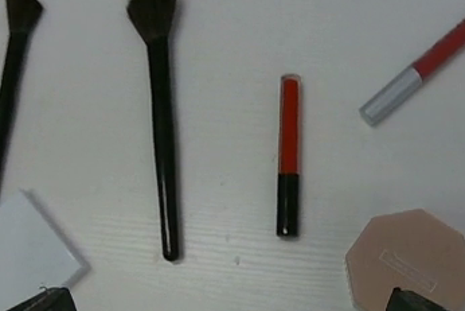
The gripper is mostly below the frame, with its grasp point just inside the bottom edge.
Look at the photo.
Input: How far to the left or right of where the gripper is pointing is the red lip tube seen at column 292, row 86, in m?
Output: 0.040m to the right
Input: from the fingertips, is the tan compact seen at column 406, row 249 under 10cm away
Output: nope
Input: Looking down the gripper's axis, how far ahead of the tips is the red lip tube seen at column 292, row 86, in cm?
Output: 20.1cm
